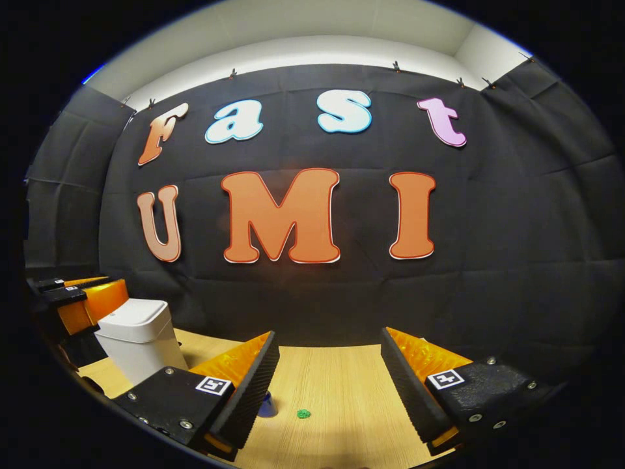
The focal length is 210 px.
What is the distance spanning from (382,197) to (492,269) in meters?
0.533

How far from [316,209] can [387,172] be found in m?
0.253

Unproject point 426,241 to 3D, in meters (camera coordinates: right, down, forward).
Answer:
(0.353, 0.025, 0.579)

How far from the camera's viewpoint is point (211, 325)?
2.246ft

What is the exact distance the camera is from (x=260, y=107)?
24.70 inches

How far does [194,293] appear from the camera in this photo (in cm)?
66.4

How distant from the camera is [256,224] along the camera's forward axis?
2.008 ft

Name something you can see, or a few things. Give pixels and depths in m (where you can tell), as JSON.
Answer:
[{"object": "bin", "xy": [137, 339]}, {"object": "small green scrap", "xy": [303, 414]}, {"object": "table", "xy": [346, 391], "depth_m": 0.407}, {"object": "blue pop can", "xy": [267, 404]}]

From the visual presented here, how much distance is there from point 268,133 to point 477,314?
1.081 m

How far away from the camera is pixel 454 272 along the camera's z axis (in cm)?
58.2

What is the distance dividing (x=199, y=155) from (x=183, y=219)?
0.887ft

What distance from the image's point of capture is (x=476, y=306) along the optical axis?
1.852ft

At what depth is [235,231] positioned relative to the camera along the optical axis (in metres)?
0.621

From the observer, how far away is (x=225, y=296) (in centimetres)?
65.5

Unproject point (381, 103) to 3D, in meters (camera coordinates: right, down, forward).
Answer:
(0.245, -0.547, 0.587)
